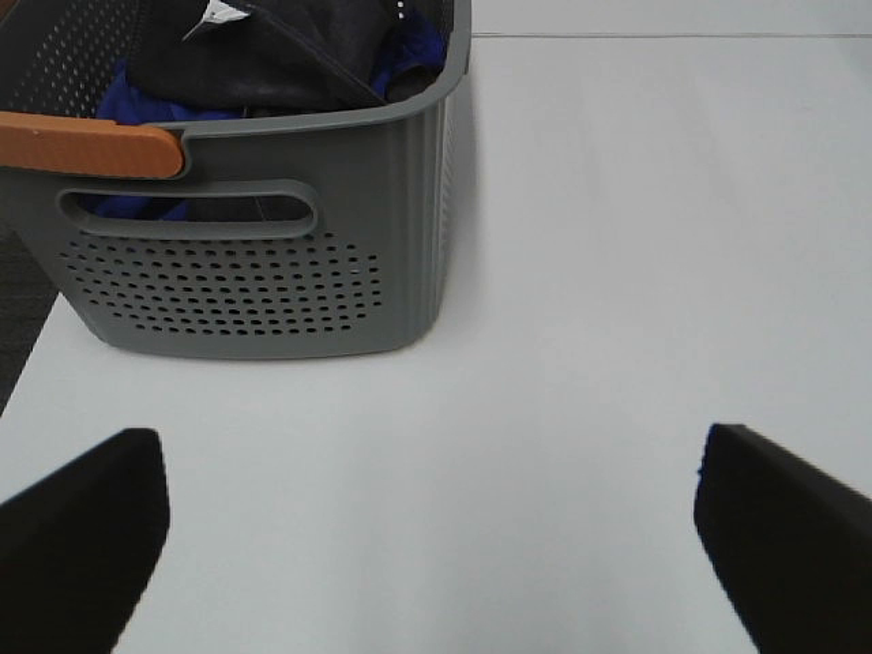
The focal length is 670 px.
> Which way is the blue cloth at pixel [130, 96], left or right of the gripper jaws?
Hmm, left.
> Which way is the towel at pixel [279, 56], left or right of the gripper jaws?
Hmm, left.
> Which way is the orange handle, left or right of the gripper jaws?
Hmm, left.
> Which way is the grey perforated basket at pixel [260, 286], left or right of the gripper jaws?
Hmm, left.
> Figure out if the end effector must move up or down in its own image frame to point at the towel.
Go up to aim at the towel.
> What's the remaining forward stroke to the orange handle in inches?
Around 7 inches forward.
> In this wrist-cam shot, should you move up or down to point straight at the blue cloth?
Up, in its own frame.
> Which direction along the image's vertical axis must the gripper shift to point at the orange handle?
Go up to aim at the orange handle.
